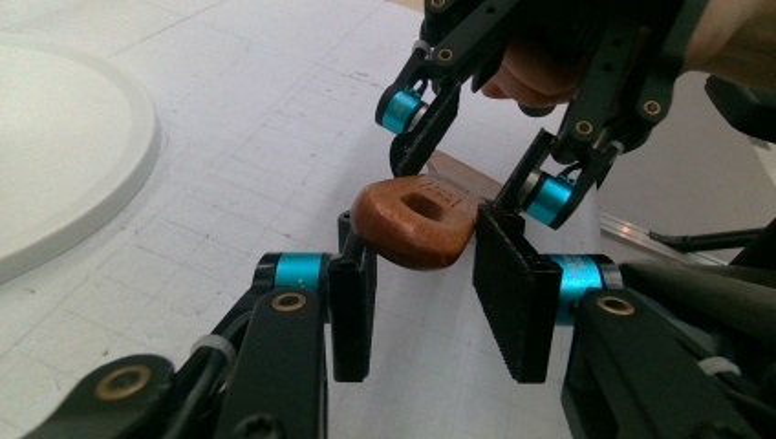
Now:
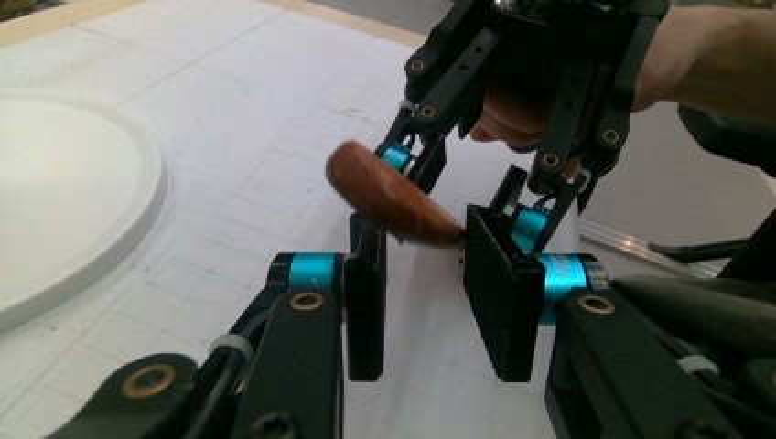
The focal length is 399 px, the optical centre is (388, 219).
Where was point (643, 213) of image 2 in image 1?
[644, 201]
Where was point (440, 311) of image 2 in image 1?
[453, 288]
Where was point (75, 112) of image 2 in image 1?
[60, 61]
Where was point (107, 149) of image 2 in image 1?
[95, 101]
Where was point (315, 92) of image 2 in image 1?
[321, 54]
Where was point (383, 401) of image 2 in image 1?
[393, 381]
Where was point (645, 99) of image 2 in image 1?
[692, 62]
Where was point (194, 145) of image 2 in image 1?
[191, 103]
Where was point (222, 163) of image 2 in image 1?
[221, 123]
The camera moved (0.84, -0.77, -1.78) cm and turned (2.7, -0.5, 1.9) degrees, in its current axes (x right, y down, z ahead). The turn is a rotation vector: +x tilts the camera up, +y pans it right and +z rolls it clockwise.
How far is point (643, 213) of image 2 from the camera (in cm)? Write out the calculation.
In image 1: (644, 201)
Lens distortion: small
Corrected for the turn = (644, 201) rotated by (-2.7, 0.5, -1.9) degrees = (648, 211)
Parallax in x = 648 - 643 = 5 px, too small to triangulate
Estimated depth ~ 150.4 cm
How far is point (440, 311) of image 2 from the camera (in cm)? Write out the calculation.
In image 1: (453, 288)
Lens distortion: small
Corrected for the turn = (453, 288) rotated by (-2.7, 0.5, -1.9) degrees = (460, 305)
Parallax in x = 460 - 440 = 20 px
Pixels from centre = 460 - 388 = 72 px
Depth = (focal length * move right - pixels from centre * move ahead) / parallax = (399 * 0.84 - 72 * (-1.78)) / 20 = (335.16 - (-128.16)) / 20 = 463.32 / 20 = 23.2 cm
